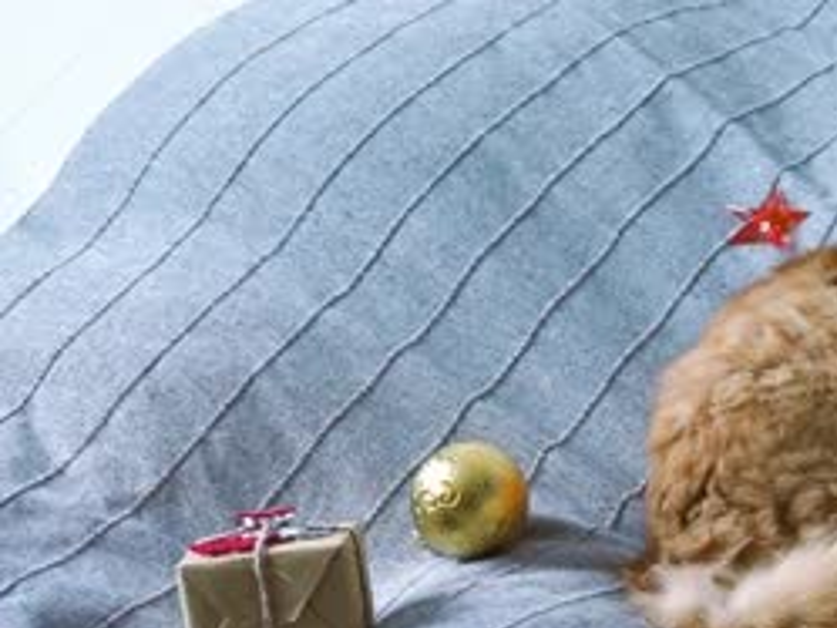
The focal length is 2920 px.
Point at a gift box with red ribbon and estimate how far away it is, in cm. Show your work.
Position in the image: (273, 592)
Opposite edges: (183, 606), (364, 575)
Span in pixels = sqrt((364 - 183)^2 + (606 - 575)^2) = 184 px
Actual span ≈ 11.5 cm
Depth = focal length * actual span / span in pixels = 2920 * 11.5 / 184 = 182.5 cm
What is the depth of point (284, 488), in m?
2.011
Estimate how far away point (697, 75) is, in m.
2.307
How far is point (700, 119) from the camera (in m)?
2.273
